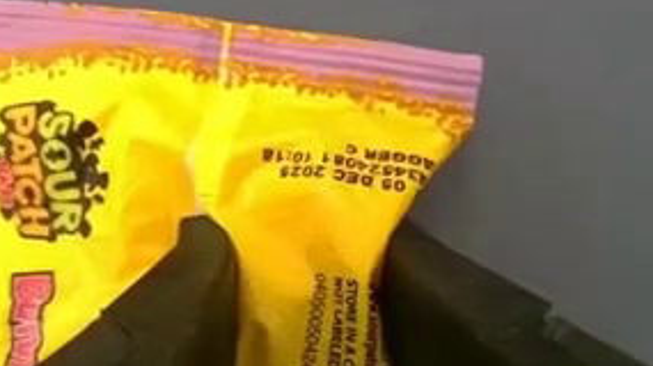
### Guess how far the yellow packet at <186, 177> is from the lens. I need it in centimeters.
Somewhere near 10.3 cm.

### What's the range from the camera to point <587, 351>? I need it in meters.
Maybe 0.071 m.

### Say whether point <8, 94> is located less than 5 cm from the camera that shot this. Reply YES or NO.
NO.

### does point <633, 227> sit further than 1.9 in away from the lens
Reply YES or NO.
YES.

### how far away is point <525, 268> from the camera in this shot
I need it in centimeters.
About 11.6 cm from the camera.

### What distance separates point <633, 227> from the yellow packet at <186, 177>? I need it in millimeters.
Somewhere around 67 mm.

